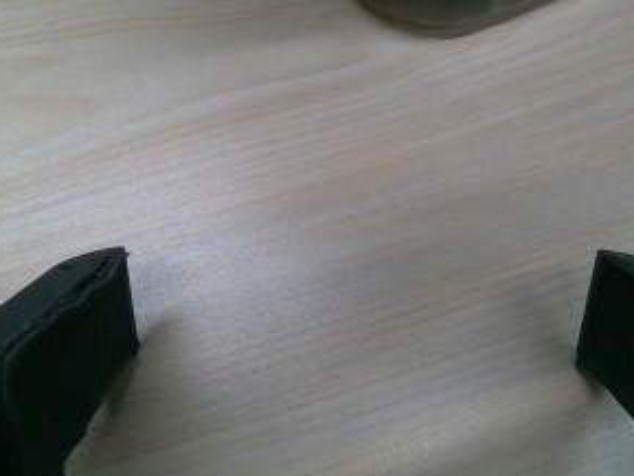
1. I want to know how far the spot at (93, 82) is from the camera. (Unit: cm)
13.3 cm
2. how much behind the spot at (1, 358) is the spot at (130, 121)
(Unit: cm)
7.0 cm
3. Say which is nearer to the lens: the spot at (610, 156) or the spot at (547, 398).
the spot at (547, 398)
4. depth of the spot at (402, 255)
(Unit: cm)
11.0 cm
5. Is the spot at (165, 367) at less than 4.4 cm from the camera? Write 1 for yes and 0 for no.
0
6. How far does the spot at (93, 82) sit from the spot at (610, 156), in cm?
14.1 cm
